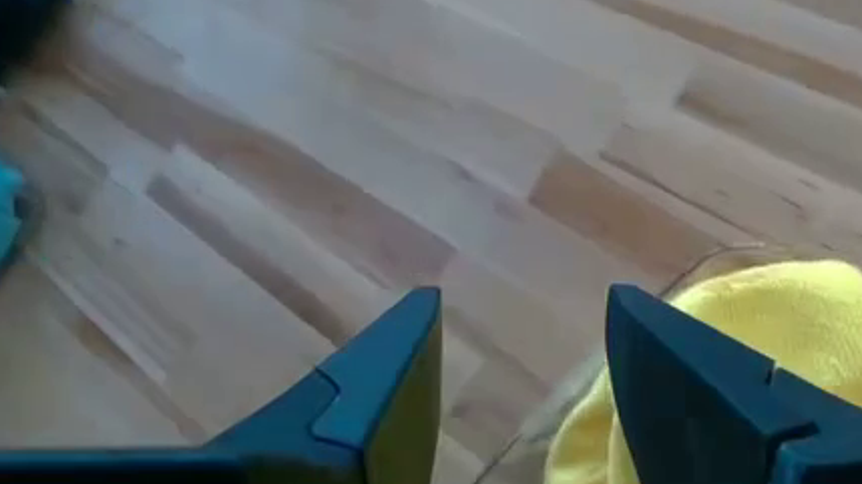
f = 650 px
1. Check whether the yellow cloth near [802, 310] sits less than 8 cm away from the jaw tips.
no
